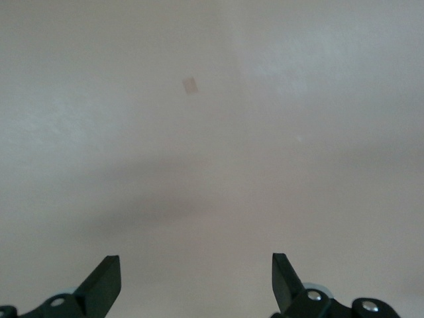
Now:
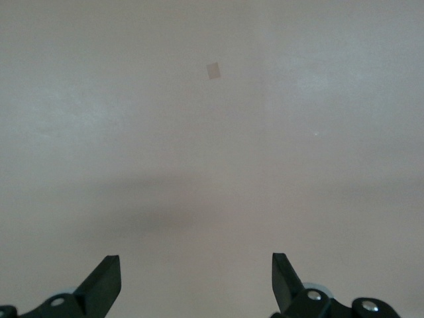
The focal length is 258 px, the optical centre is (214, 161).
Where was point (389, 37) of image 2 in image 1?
[365, 35]
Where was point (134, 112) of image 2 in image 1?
[114, 136]
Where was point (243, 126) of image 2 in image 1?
[226, 138]
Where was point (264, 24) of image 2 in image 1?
[236, 33]
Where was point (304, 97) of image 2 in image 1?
[284, 104]
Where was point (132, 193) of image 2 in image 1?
[123, 215]
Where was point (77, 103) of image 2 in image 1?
[56, 131]
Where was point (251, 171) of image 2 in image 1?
[239, 182]
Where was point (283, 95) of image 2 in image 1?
[263, 104]
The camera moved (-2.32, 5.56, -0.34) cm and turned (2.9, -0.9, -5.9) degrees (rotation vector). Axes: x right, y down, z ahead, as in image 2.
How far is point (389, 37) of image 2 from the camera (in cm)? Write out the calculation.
In image 1: (365, 35)
Lens distortion: small
With the camera's turn undone = (365, 35) rotated by (-2.9, 0.9, 5.9) degrees = (379, 66)
Parallax in y = 66 - 37 = 29 px
Pixels from centre = 66 - 161 = -95 px
Depth = (focal length * move down - pixels from centre * move ahead) / parallax = (258 * 5.56 - (-95) * (-0.34)) / 29 = (1434.48 - 32.3) / 29 = 1402.18 / 29 = 48.4 cm
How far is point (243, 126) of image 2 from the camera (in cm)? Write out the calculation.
In image 1: (226, 138)
Lens distortion: small
With the camera's turn undone = (226, 138) rotated by (-2.9, 0.9, 5.9) degrees = (232, 153)
Parallax in y = 153 - 126 = 27 px
Pixels from centre = 153 - 161 = -8 px
Depth = (focal length * move down - pixels from centre * move ahead) / parallax = (258 * 5.56 - (-8) * (-0.34)) / 27 = (1434.48 - 2.72) / 27 = 1431.76 / 27 = 53.0 cm
